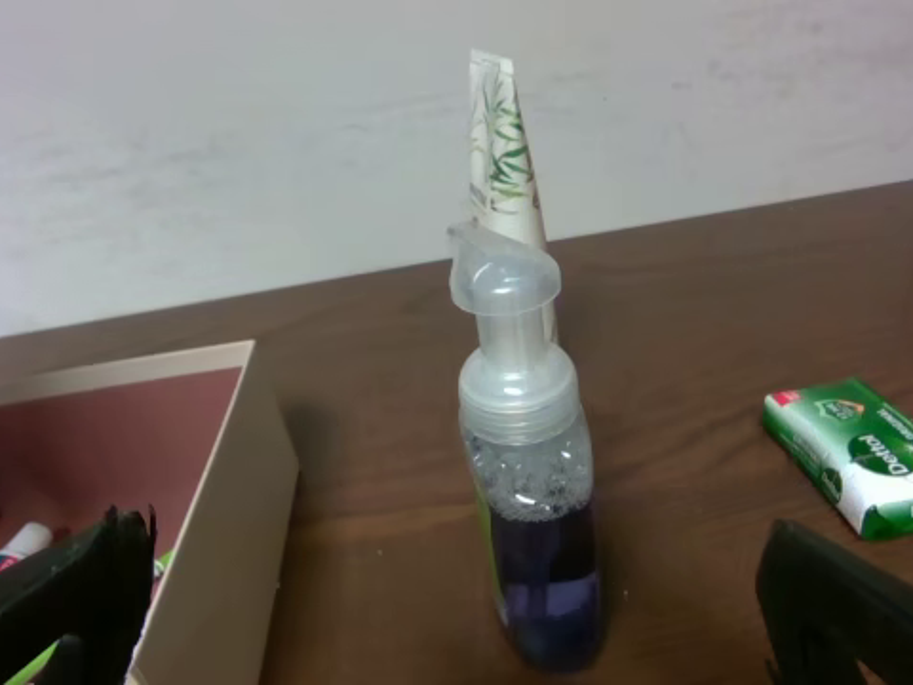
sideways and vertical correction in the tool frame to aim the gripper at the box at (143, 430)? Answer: Left by 0.178 m, then down by 0.122 m.
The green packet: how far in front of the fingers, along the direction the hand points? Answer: ~0.152 m.
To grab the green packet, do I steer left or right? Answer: Right.
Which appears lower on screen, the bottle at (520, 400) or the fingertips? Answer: The fingertips.
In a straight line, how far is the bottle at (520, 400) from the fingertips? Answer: ~0.101 m.
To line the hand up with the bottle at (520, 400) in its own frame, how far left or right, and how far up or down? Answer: Right by 0.020 m, then down by 0.026 m.
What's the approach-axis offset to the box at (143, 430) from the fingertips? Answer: ~0.225 m.
